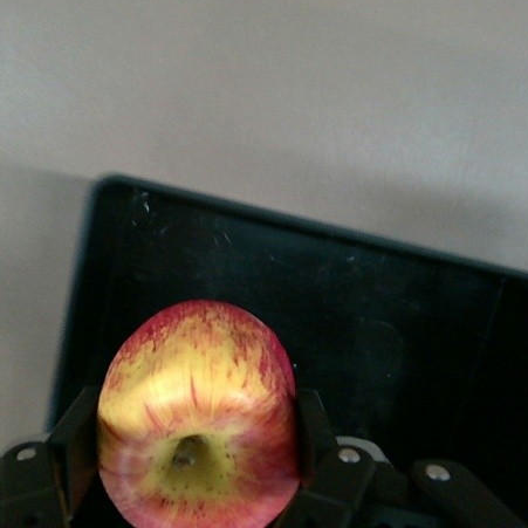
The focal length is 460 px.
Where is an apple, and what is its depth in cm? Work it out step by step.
Position in the image: (197, 437)
Edges: (98, 413), (294, 413)
Size in the image = 294 - 98 = 196 px
Real size: about 5.9 cm
Depth = focal length * real size / size in the image = 460 * 5.9 / 196 = 13.8 cm
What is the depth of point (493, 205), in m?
0.349
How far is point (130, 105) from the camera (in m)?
0.311
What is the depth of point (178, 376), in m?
0.130
